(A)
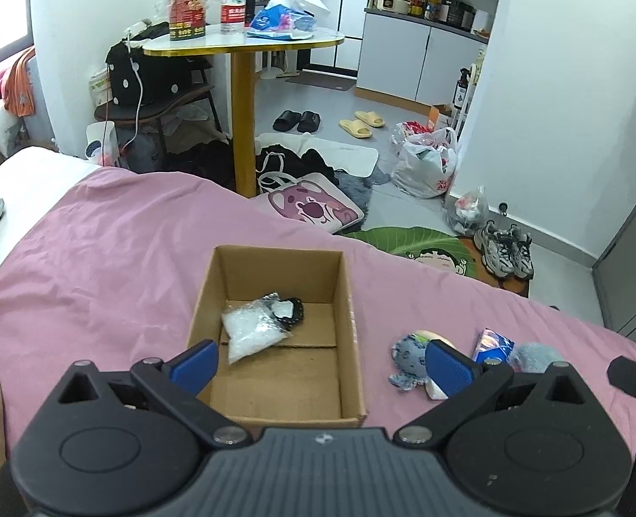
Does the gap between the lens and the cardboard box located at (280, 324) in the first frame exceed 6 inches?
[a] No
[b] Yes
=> b
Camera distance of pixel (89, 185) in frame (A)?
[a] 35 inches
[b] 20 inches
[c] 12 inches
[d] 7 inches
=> b
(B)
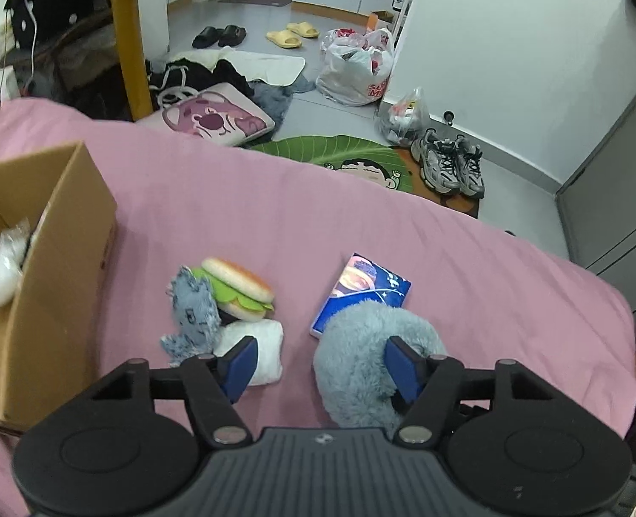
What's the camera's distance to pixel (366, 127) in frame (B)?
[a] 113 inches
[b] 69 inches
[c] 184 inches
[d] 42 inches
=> d
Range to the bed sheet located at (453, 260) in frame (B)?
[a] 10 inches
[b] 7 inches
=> a
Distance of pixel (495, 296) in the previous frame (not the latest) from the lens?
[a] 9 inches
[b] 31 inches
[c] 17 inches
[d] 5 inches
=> c
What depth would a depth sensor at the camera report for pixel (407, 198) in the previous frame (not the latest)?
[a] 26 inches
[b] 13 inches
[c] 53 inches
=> c
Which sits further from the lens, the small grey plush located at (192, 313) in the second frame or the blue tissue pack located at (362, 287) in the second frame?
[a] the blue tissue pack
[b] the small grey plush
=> a
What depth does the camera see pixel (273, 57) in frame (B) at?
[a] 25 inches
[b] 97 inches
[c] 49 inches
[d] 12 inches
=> c
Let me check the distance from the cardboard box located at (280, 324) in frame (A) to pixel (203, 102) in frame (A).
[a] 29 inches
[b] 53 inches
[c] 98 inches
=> b
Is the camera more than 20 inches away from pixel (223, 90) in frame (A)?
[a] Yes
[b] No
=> a
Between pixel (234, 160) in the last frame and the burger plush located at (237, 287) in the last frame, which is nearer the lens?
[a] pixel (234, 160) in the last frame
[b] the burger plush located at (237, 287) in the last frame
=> b
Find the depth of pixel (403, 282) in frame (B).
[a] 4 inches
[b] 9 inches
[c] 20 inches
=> b
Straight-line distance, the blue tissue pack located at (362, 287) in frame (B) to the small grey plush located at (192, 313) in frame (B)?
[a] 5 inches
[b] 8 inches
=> a
